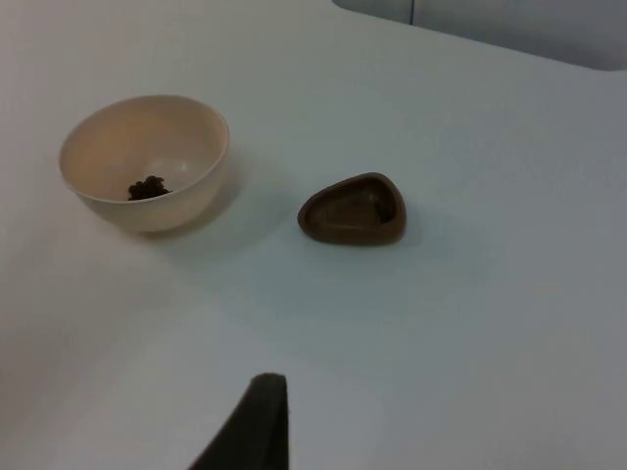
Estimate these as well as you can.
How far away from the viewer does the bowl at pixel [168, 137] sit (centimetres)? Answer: ~58.1 cm
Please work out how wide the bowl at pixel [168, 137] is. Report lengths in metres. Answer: ~0.138 m
